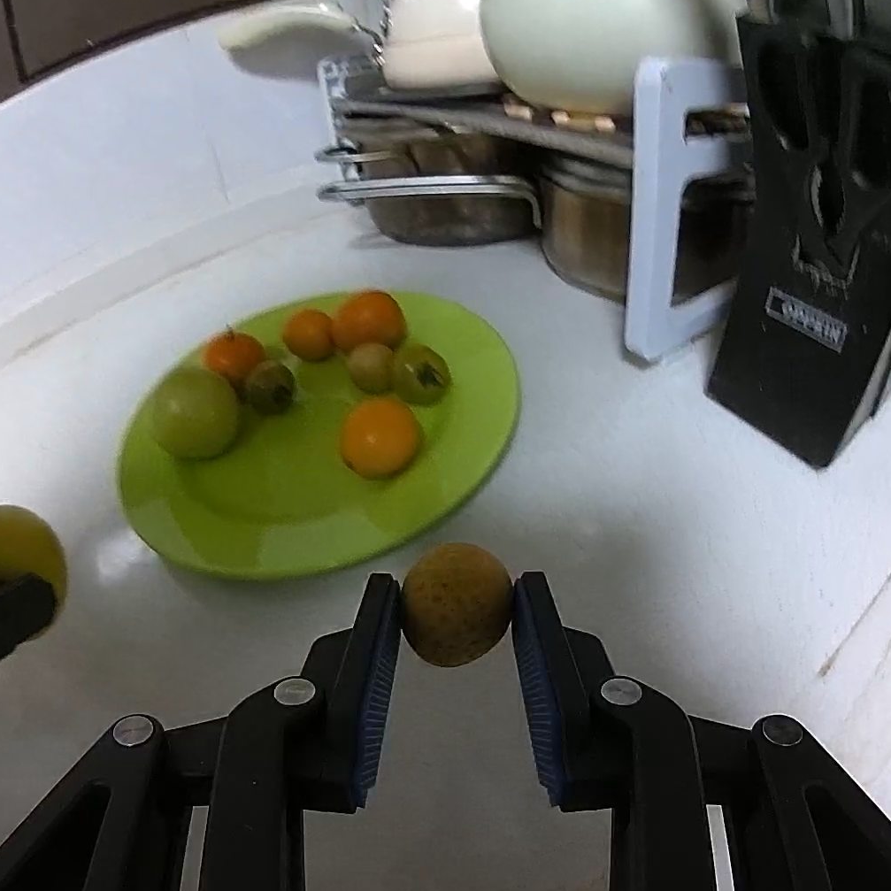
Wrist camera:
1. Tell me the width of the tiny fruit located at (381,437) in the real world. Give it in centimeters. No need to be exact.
about 4 cm
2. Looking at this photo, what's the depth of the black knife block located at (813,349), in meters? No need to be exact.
about 0.21 m
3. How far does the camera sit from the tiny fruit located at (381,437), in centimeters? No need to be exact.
about 23 cm
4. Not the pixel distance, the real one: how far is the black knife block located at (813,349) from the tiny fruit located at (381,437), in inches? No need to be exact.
about 8 in
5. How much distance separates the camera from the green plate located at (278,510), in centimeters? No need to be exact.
about 24 cm
